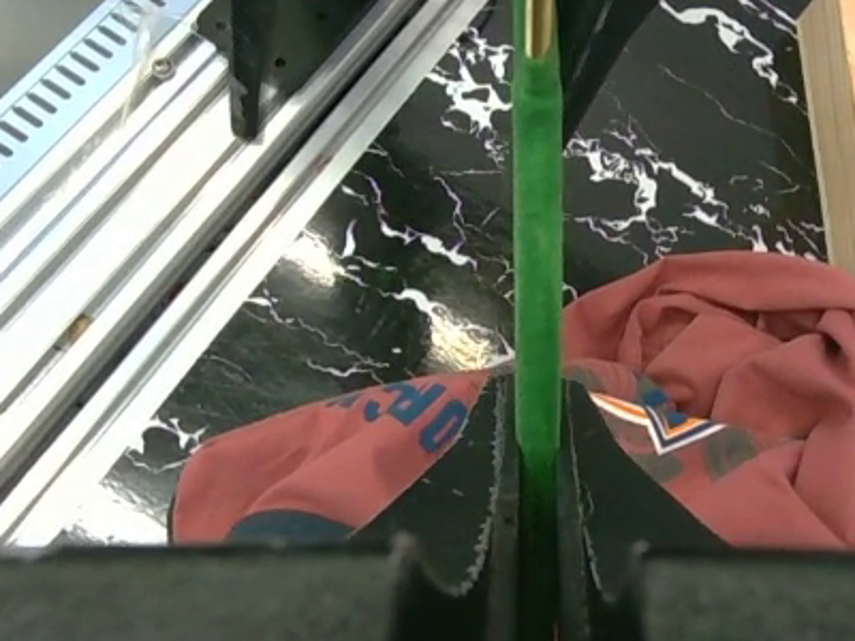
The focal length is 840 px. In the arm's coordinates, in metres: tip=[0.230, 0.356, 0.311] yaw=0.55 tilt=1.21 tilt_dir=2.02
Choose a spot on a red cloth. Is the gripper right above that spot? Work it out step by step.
Red cloth: pixel (736, 368)
Going straight down, the gripper lands at: (404, 513)
Offset right in the picture ≈ 0.154 m
Offset up in the picture ≈ 0.065 m
Picture right, in the arm's axes = (cos(yaw), sin(yaw)) = (cos(0.55), sin(0.55)) = (0.853, 0.523)
Picture up, in the arm's axes = (-sin(yaw), cos(yaw)) = (-0.523, 0.853)
Move = offset right × picture right + offset up × picture up = 0.154 × (0.853, 0.523) + 0.065 × (-0.523, 0.853) = (0.097, 0.136) m
New position = tip + move = (0.230, 0.356) + (0.097, 0.136) = (0.327, 0.492) m
Distance to move = √(0.097² + 0.136²) = 0.167 m
Lined up (within 0.02 m)? 0.167 ≥ 0.02, so no
